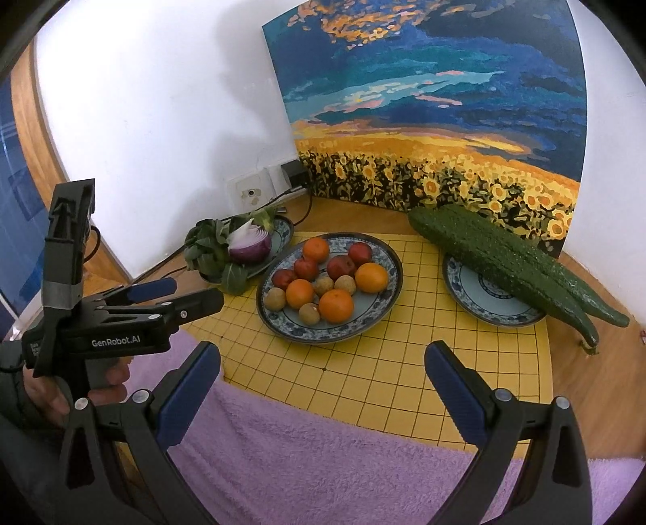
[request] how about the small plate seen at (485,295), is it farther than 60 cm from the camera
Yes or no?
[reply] no
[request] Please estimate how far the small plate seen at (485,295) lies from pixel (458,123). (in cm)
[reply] 21.2
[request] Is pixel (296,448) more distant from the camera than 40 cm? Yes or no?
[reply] no
